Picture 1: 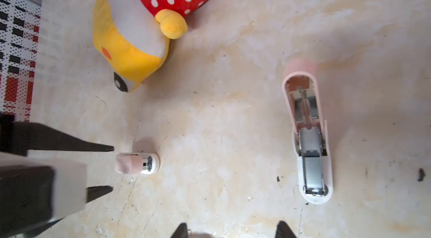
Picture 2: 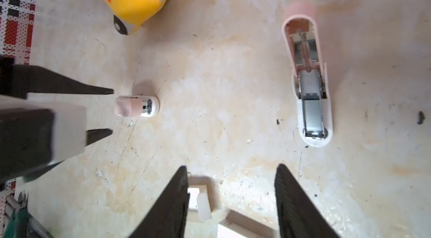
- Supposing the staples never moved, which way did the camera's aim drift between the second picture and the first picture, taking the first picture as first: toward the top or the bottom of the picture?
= the bottom
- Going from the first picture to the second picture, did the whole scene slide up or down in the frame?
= up
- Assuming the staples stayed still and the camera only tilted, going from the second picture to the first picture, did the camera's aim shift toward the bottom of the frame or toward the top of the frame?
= toward the top of the frame
